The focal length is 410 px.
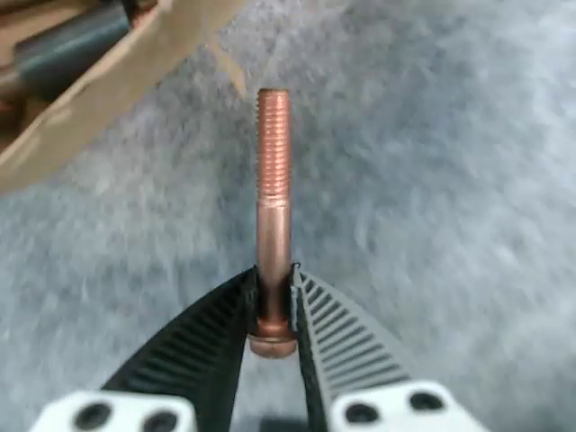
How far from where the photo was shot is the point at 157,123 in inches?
5.56

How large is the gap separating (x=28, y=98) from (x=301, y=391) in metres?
0.147

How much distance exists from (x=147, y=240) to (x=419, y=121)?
0.107 meters

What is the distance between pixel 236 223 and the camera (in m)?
0.149

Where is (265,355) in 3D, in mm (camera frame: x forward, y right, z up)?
(123, -7, -42)

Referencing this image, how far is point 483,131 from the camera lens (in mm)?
135

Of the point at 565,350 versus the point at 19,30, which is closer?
the point at 19,30

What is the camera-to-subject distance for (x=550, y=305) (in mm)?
150

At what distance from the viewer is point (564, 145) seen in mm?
134

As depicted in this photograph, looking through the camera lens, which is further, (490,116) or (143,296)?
(143,296)

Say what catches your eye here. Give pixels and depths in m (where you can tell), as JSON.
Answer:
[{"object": "bolt", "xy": [274, 180], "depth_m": 0.120}, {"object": "cardboard box", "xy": [109, 85]}, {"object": "grey tabletop", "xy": [450, 180], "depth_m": 0.140}]

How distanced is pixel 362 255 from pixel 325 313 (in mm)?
49

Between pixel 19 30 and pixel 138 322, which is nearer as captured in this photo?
pixel 19 30

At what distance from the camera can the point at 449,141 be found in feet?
0.448

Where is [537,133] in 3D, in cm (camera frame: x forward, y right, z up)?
(13.4, 8.2, 2.7)

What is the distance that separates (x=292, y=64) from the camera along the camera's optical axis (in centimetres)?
13.3

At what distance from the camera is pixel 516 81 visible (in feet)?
0.426
